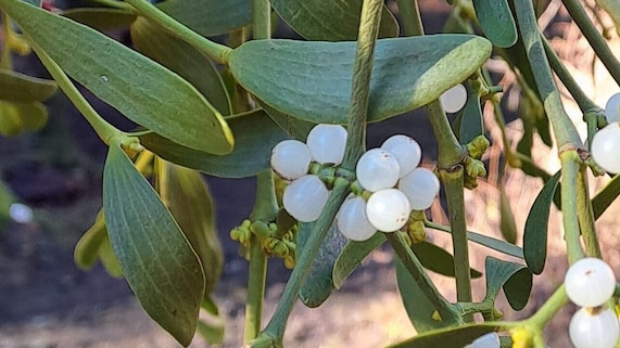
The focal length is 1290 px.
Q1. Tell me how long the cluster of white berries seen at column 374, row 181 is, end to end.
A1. It comes to about 3.3 cm.

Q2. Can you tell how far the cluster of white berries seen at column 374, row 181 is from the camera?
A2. The camera is 23.6 cm from the cluster of white berries seen at column 374, row 181.

